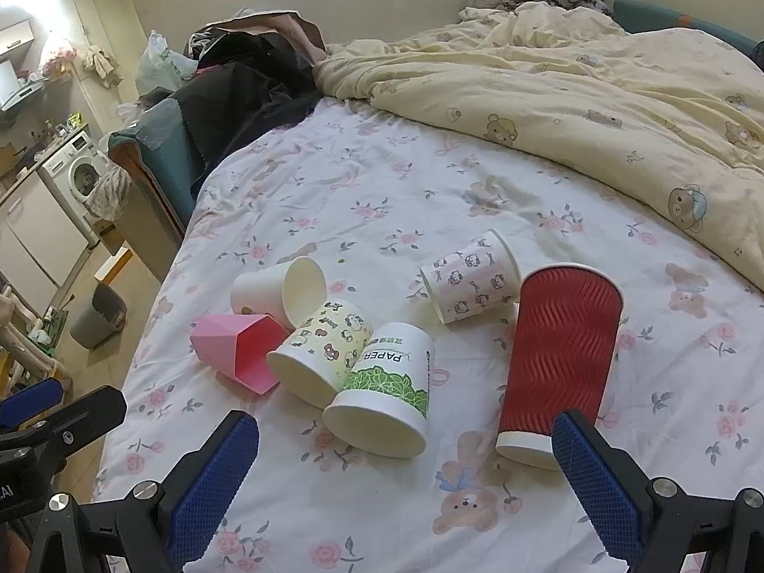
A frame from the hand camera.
Discarding the one that sits higher in the picture, which of the white cup at (379, 414) or the red ribbed cup at (572, 308) is kept? -> The white cup.
Picture this frame reflected across its horizontal center line. On which side of the red ribbed cup at (572, 308), right or left, does the white cup at (379, 414) land? -> Left.
If the robot finishes with the red ribbed cup at (572, 308) and moves on to the white cup at (379, 414), is its sideways motion in the image to the left or right? -> Left.
